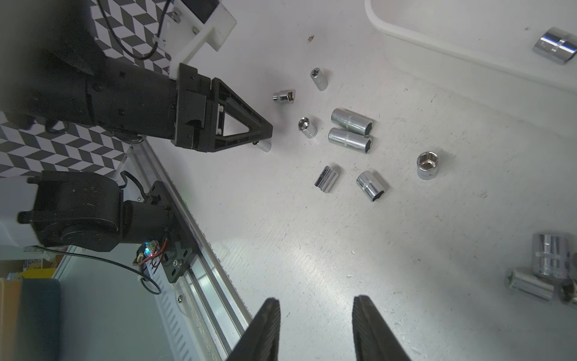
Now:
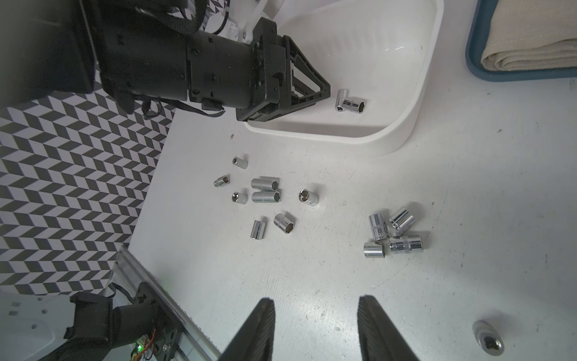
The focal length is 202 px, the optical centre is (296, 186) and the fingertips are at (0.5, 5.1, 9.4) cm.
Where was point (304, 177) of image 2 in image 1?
[419, 134]
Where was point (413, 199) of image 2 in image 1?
out of view
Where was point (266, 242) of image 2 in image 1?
[332, 199]
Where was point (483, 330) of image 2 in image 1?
out of view
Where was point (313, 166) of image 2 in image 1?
[440, 122]
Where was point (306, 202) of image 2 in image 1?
[425, 171]
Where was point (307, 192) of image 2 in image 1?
[435, 157]
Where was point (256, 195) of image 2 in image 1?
[336, 134]
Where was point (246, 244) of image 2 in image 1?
[301, 190]
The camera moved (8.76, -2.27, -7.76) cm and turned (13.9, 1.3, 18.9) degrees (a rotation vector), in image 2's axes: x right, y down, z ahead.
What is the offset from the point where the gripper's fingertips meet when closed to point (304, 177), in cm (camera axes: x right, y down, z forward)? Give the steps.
Match in image 1: (419, 134)
Lens distortion: small
Corrected for the turn = (419, 134) rotated by (-13.9, -1.3, -18.9) degrees = (393, 150)
Shift in x = 393 - 304 = 89 px
Pixels from centre = 393 - 296 = 97 px
Depth = (focal length * move right - pixels from centre * move ahead) / shift = (202 * 8.76 - 97 * (-7.76)) / 89 = (1769.52 - (-752.72)) / 89 = 2522.24 / 89 = 28.3 cm
Right of the camera ≈ 1.1 cm
Down from the camera ≈ -1.1 cm
Offset = (right, down, depth) - fingertips = (1.1, -1.1, 28.3) - (0.5, 5.1, 9.4) = (0.6, -6.2, 18.9) cm
Between the fingers? no
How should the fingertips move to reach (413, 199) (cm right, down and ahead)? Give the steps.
Match in image 1: out of view, so can't triangulate
Depth ≈ 20.4 cm
Right of the camera = (x - centre x) * depth / focal length = (413 - 296) * 20.4 / 202 = 11.8 cm
Down from the camera = (y - centre y) * depth / focal length = (199 - 186) * 20.4 / 202 = 1.3 cm
Offset = (right, down, depth) - fingertips = (11.8, 1.3, 20.4) - (0.5, 5.1, 9.4) = (11.3, -3.8, 11.0) cm
Between the fingers? no
